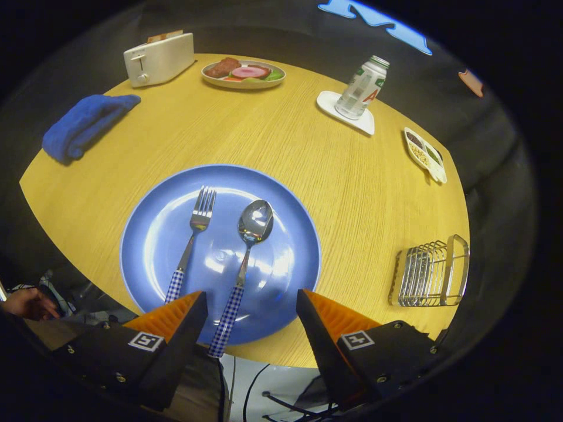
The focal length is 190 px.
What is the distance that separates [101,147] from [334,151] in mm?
405

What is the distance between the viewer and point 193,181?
7.97 inches

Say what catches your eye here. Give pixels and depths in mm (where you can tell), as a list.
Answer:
- white toaster (160, 59)
- clear bottle (360, 88)
- small divided tray (425, 155)
- matching checked handle (229, 315): 150 mm
- round blue glossy plate (150, 246): 165 mm
- blue-checked handle (175, 286): 140 mm

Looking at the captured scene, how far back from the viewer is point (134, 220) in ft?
0.505

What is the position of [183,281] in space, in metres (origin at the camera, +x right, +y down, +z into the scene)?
(-0.097, 0.081, 0.164)

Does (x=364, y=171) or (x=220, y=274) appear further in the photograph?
(x=364, y=171)

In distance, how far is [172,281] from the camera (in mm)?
142

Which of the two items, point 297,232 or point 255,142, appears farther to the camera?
point 255,142

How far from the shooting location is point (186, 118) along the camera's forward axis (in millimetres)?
262

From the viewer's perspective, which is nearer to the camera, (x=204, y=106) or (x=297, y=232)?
(x=297, y=232)

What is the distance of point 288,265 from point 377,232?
0.489 ft

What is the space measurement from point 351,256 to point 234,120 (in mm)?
294

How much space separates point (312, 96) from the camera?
14.89 inches

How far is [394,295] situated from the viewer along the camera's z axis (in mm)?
215

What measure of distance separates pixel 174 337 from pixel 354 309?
0.214 metres

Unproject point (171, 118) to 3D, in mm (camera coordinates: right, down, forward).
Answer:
(-182, -190, 256)

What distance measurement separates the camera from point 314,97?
1.241ft

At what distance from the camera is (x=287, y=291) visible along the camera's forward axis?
0.603ft
